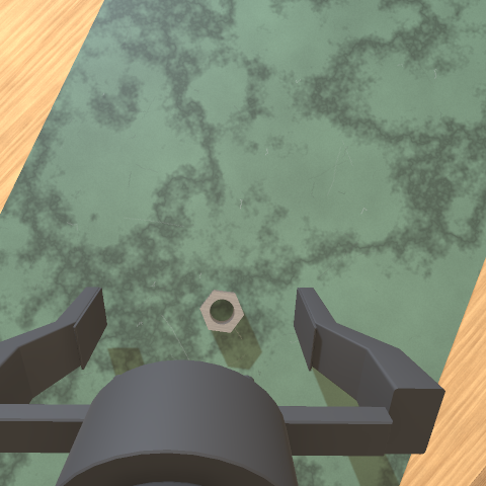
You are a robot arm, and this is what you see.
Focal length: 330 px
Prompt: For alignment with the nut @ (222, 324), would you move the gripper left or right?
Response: Right, no doubt.

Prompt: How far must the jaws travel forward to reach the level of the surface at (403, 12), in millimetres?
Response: The surface at (403, 12): 84 mm.

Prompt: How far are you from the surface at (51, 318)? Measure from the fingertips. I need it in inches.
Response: Estimated at 3.1 in.

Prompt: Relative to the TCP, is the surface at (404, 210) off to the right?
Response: yes

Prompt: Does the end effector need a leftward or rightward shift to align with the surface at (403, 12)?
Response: I'd say right.

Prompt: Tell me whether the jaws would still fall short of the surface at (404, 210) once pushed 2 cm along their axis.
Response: yes

